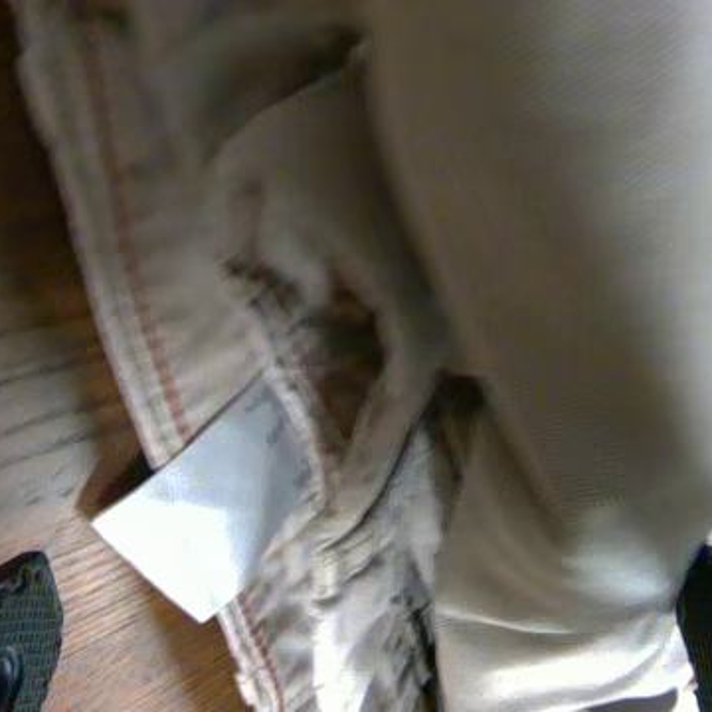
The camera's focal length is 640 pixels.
(1) what move, relative to the hand itself, reaches the grey garment located at (x=623, y=139)
(A) right: 3 centimeters, down: 6 centimeters, forward: 1 centimeter
(B) left: 3 centimeters, up: 6 centimeters, forward: 1 centimeter
(C) right: 3 centimeters, up: 6 centimeters, forward: 1 centimeter
(D) left: 3 centimeters, down: 6 centimeters, forward: 1 centimeter
Solution: C
